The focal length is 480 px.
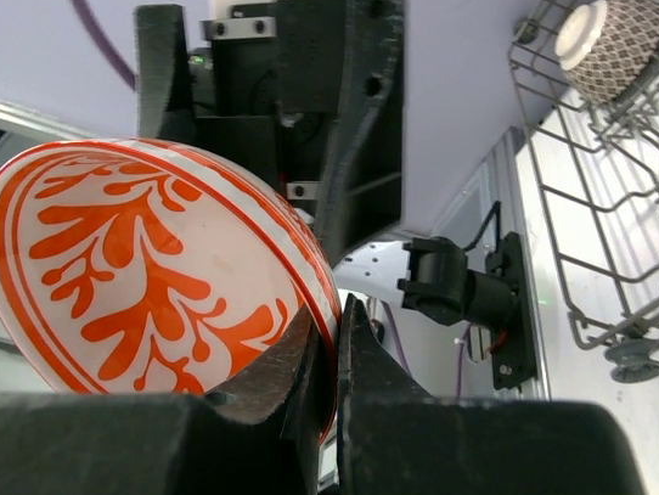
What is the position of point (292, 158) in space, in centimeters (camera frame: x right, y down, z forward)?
(-1.8, -4.4, 23.6)

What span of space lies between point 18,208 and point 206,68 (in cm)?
12.0

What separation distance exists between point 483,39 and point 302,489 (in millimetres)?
669

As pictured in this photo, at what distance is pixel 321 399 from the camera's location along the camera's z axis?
96 mm

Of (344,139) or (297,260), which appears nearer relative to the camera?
(297,260)

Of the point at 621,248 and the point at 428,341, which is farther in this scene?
the point at 428,341

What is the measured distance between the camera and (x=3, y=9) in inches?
26.78

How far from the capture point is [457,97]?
2.298 feet

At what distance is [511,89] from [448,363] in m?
0.410

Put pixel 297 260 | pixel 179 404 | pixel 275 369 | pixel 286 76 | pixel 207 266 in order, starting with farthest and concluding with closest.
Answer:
pixel 286 76 → pixel 207 266 → pixel 297 260 → pixel 275 369 → pixel 179 404

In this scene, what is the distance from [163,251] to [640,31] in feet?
1.628

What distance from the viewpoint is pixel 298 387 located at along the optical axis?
0.080 m

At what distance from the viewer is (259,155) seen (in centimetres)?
23.1

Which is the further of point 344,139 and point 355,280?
point 355,280

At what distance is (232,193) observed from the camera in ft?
0.394

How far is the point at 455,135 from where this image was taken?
75.5 centimetres

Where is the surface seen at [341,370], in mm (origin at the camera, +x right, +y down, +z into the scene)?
(2, 23, 89)

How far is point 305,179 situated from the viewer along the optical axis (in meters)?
0.237

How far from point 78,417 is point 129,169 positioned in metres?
0.131

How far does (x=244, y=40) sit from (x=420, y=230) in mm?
758

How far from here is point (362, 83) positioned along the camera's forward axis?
0.187 metres

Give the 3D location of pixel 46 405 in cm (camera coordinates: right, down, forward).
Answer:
(-2.0, 1.1, 3.4)

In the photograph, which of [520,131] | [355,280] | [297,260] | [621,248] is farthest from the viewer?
[520,131]
